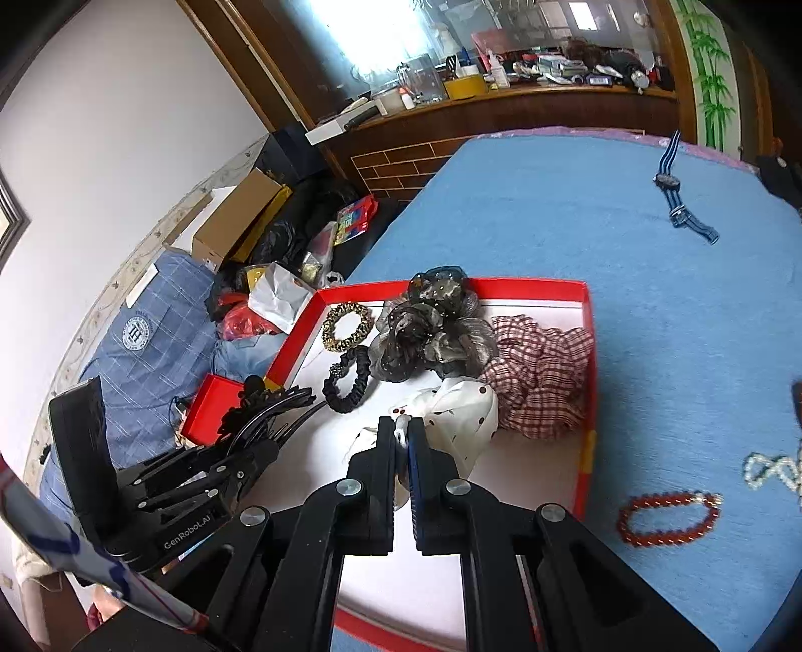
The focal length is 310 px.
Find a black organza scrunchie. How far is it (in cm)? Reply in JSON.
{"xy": [344, 406], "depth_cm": 23.8}
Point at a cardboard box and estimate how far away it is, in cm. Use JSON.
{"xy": [229, 225], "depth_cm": 81.3}
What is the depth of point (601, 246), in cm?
24.5
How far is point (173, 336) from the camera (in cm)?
93.1
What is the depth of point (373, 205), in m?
0.931
